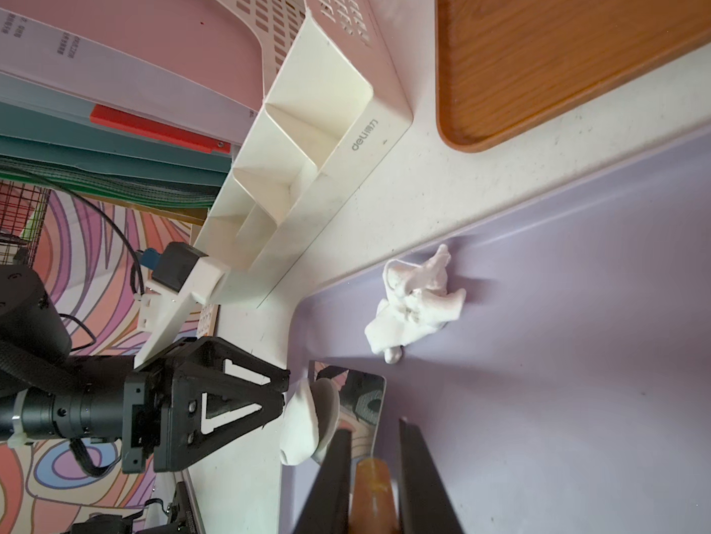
Query: Which is farther from the spot the photo was taken from, the dumpling wrapper near x=310, y=421 or the ragged dough scrap near x=414, y=307?
Result: the dumpling wrapper
Query: Judging from the image, how far is the dumpling wrapper near x=310, y=421 from pixel x=369, y=318, in cm? No need to be exact. Don't use digits.
Result: eight centimetres
Query: Pixel x=46, y=350 or pixel x=374, y=518, which one's closer?
Result: pixel x=374, y=518
Query: Could you estimate how far pixel x=369, y=318 is from the camera, in cm? No need to be exact. Don't use digits.
Result: twenty-seven centimetres
Query: please estimate depth for pixel x=624, y=269
Report lengths in cm. No need to be exact. Don't use digits.
Result: thirteen centimetres
Query: Can you tell if pixel x=487, y=265 is more than 10 centimetres away from the camera? Reply YES or NO.
Result: YES
